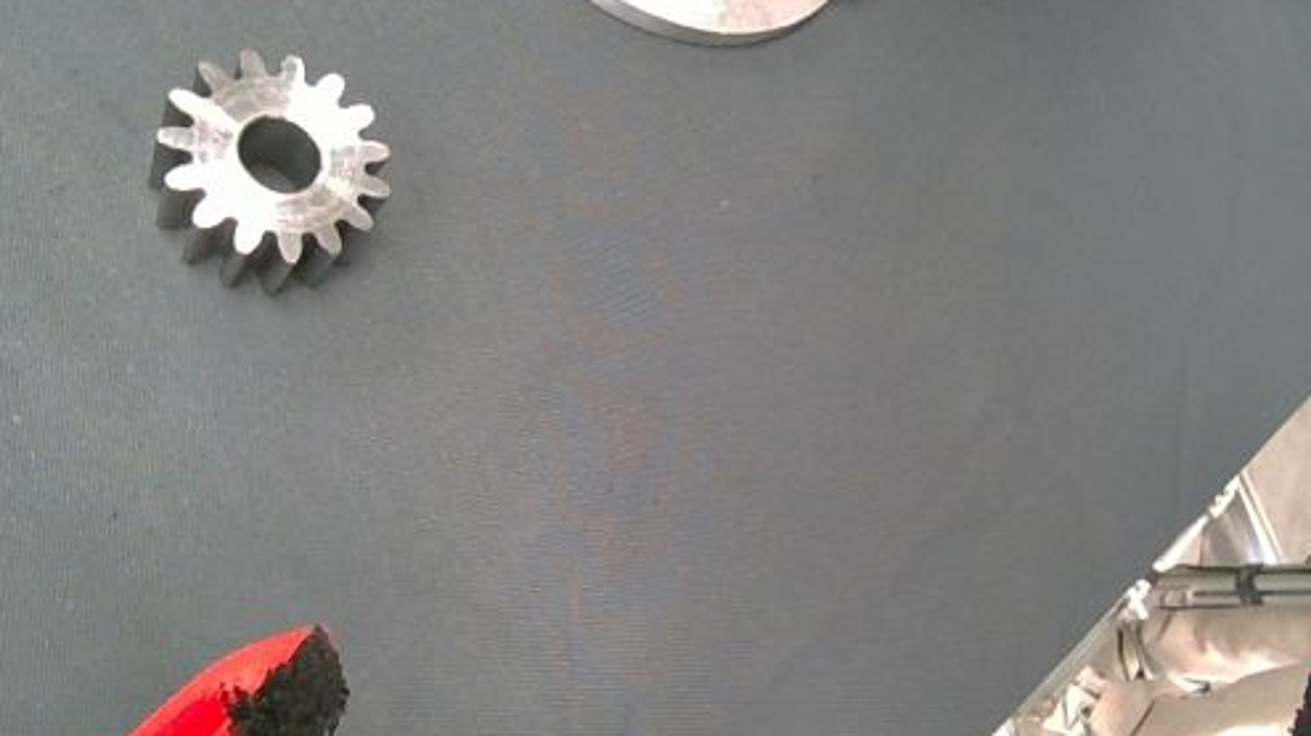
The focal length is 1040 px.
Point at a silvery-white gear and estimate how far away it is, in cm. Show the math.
Pixel: (282, 157)
Edge pixels: (238, 64), (309, 261)
Size in pixels = sqrt((309 - 238)^2 + (261 - 64)^2) = 209 px
Physical size ≈ 3.9 cm
Distance from the camera = focal length * physical size / size in pixels = 1040 * 3.9 / 209 = 19.4 cm
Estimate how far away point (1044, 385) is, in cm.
33.6
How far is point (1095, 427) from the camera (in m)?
0.346
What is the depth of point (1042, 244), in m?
0.345
